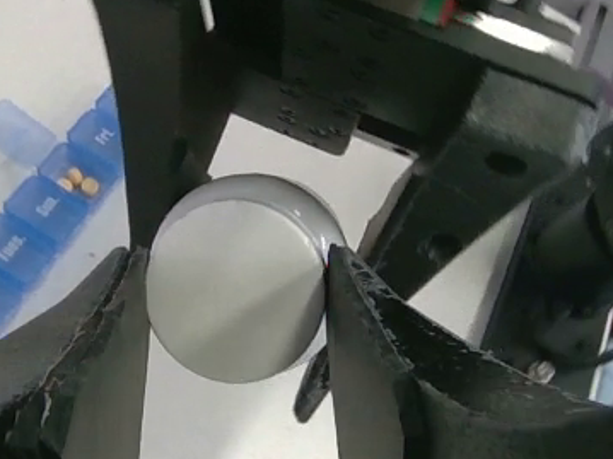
<question>How much farther than pixel 463,104 is pixel 156,103 from the camera (m)?</question>
<answer>0.021 meters.</answer>
<question>How much farther than pixel 598,454 is pixel 159,309 from the camera (m)?</question>
<answer>0.102 meters.</answer>
<question>How much farther than pixel 518,169 is pixel 542,260 from the camera (m)?</question>
<answer>0.322 meters.</answer>
<question>Distance of pixel 598,454 relative to pixel 518,169 (m)?</question>
<answer>0.089 meters.</answer>
